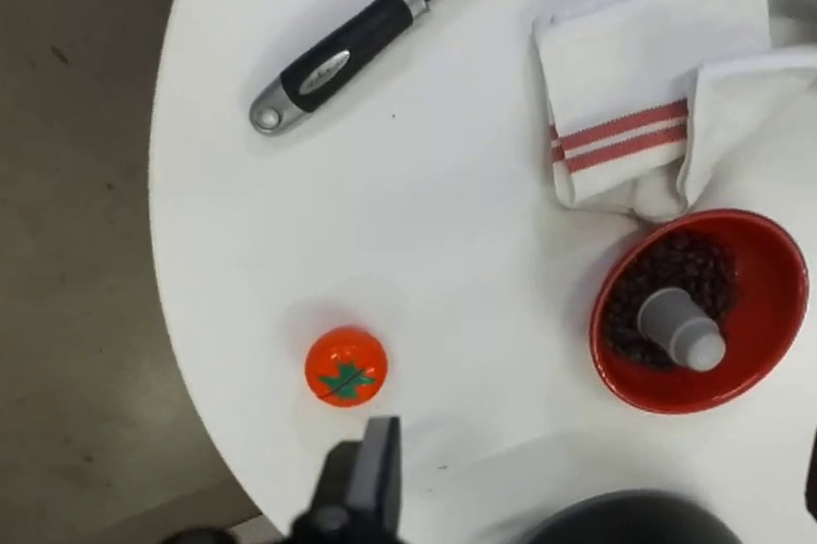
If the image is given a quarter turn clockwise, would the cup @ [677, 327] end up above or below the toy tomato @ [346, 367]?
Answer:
Below.
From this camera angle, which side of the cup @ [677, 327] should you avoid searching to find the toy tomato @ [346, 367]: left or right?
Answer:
Right.
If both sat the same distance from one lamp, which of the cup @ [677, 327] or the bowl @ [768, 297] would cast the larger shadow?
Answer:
The bowl.
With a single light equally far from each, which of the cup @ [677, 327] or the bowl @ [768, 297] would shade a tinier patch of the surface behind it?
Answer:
The cup.
